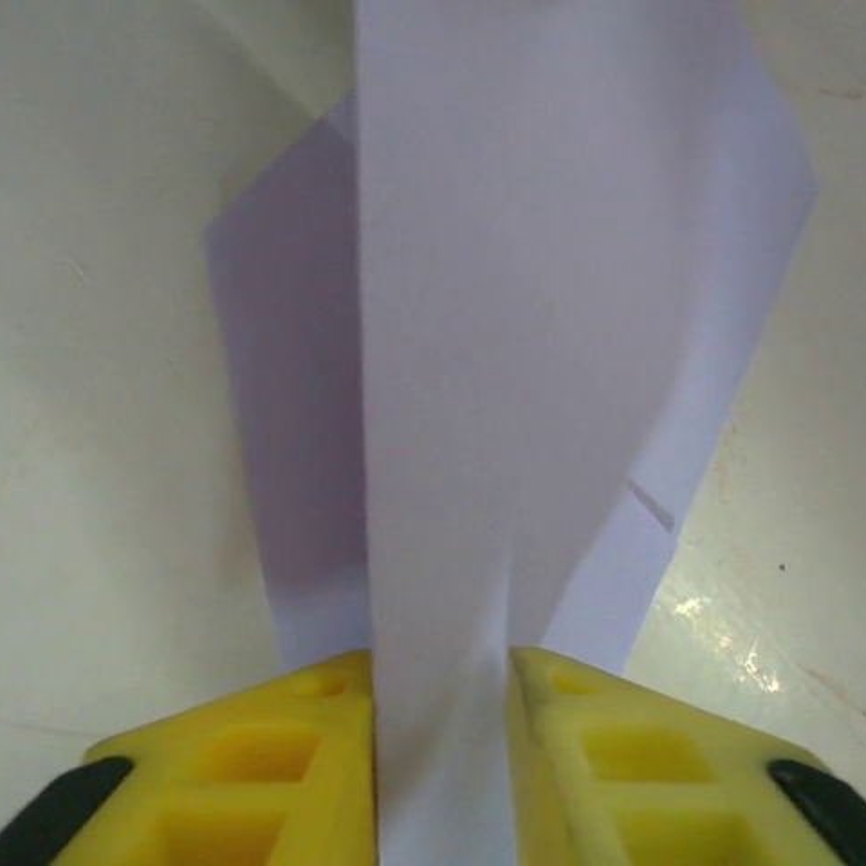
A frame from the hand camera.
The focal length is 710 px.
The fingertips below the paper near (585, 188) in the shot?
yes
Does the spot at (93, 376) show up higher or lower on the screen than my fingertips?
higher
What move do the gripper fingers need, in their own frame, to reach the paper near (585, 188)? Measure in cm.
2.8 cm to the right; 5.2 cm up; 8.6 cm forward
